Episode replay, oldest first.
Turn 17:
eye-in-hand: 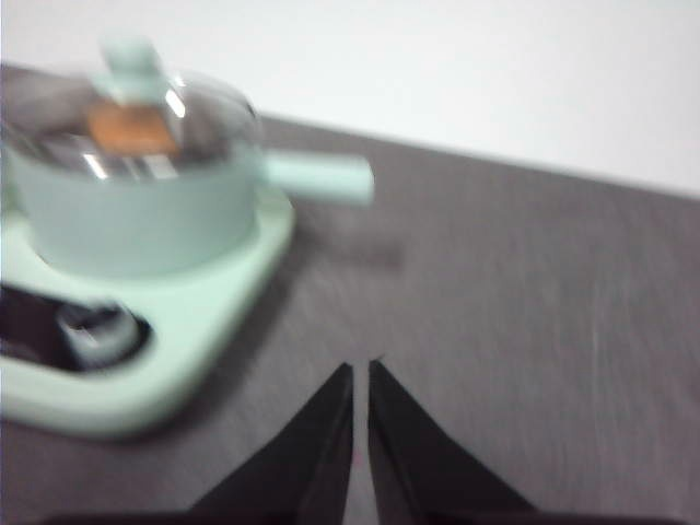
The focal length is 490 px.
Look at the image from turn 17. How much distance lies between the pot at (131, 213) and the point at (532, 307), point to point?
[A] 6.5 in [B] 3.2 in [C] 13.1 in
C
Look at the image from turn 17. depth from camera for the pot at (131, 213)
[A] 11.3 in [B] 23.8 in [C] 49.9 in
A
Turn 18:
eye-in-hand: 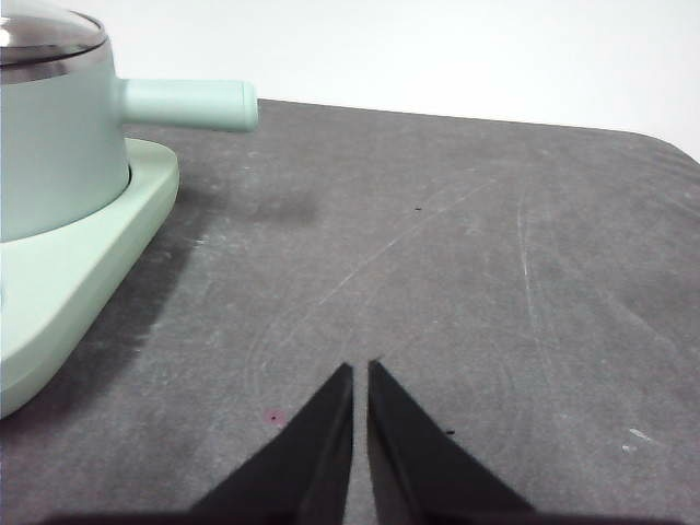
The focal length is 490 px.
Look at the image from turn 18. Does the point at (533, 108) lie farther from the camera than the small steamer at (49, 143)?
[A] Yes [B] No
A
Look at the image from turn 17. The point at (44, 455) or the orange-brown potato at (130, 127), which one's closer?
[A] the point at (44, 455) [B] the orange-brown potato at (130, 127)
A
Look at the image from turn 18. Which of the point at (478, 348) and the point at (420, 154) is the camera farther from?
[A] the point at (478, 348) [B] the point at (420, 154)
B
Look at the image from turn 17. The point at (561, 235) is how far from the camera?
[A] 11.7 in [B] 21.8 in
B
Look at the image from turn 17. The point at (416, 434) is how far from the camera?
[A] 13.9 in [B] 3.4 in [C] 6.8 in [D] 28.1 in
B
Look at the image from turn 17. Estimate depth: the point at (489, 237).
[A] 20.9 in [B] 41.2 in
A
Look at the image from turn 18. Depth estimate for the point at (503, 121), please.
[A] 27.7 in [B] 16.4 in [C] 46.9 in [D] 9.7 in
A
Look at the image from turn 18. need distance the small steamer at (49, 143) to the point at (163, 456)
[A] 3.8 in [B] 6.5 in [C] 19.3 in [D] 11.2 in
B
